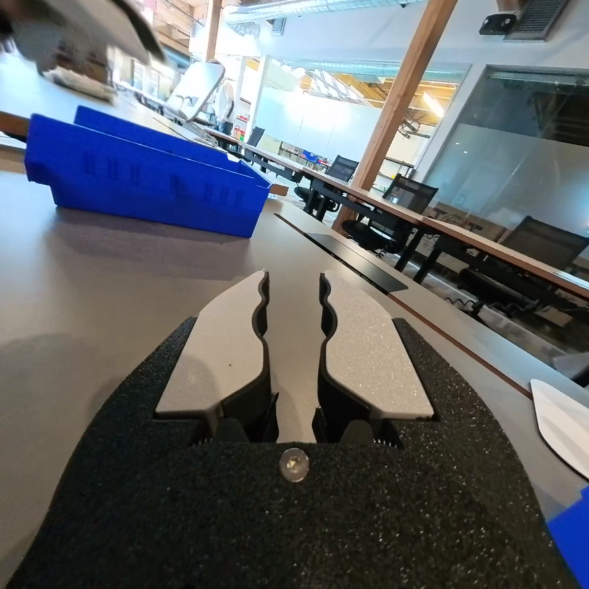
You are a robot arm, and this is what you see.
Query: Which one is more in the foreground, the spot at pixel (221, 549) or the spot at pixel (148, 283)?
Result: the spot at pixel (221, 549)
Query: Need the closer of the spot at pixel (68, 235) and the spot at pixel (474, 26) to the camera.
Result: the spot at pixel (68, 235)
Query: Let me know whether the spot at pixel (336, 72) is farther from the camera than 900 centimeters. Answer yes or no.
Result: no
Query: How far from the camera would you say the spot at pixel (201, 353) is? Give it in cm.
Result: about 7.7 centimeters
Query: distance from camera to the spot at pixel (474, 367)? Give it in cm.
Result: about 33.5 centimeters
Query: What's the straight distance from the spot at pixel (148, 283) over to the spot at pixel (474, 26)? Give it in cm.
Result: about 463.4 centimeters
